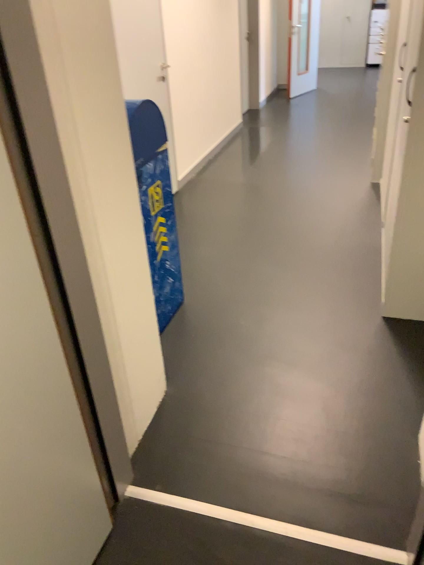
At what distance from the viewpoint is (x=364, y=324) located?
92.5 inches

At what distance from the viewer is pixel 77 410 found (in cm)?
120

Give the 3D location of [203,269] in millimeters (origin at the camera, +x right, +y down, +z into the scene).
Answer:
(-49, -45, 2932)

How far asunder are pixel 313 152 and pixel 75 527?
4.40m

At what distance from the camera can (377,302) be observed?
2492 mm

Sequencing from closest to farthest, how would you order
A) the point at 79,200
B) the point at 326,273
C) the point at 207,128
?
the point at 79,200, the point at 326,273, the point at 207,128

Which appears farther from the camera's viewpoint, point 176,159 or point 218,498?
point 176,159

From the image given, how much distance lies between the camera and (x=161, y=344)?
7.40 ft

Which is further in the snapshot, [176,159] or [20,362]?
[176,159]

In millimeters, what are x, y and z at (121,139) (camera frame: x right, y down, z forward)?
(-266, -408, 1393)

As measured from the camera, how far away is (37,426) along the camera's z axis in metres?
1.06

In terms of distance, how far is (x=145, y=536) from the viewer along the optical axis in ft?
4.77

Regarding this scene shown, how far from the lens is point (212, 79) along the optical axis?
471 cm

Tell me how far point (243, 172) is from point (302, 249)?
171 cm

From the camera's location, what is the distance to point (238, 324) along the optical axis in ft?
7.90

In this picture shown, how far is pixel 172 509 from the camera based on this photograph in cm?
153

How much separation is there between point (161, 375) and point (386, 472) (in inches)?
35.7

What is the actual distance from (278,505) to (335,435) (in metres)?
0.38

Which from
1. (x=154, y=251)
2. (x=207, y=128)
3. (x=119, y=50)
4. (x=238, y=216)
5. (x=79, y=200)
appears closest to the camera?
(x=79, y=200)

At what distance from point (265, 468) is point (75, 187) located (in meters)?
1.14

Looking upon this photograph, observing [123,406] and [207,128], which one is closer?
[123,406]

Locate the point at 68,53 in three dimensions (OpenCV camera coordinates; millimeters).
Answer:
(-339, -532, 1116)

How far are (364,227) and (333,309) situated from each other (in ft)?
3.53
